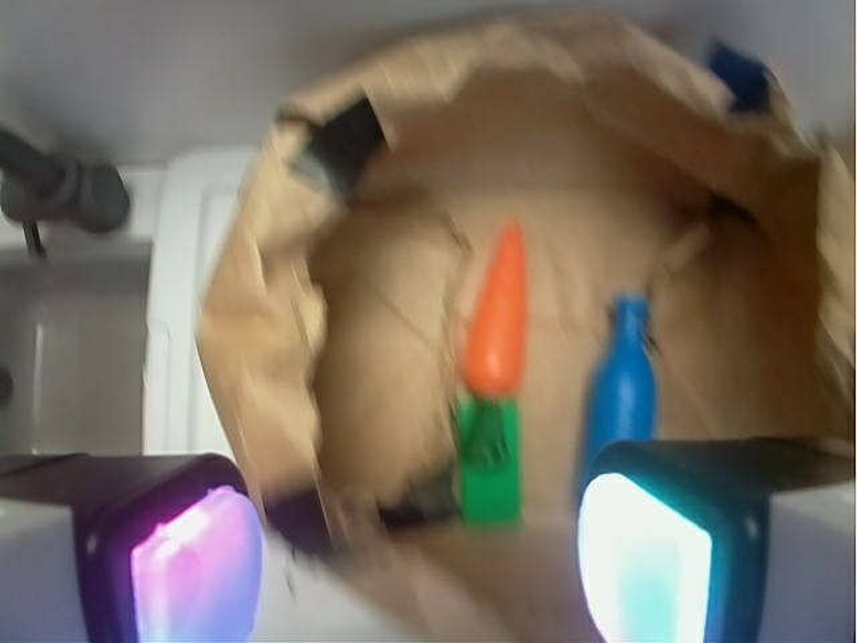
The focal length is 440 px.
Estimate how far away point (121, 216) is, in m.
0.26
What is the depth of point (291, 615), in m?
0.22
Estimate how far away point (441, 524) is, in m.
0.22
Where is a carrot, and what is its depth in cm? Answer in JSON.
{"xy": [498, 328], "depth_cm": 21.8}
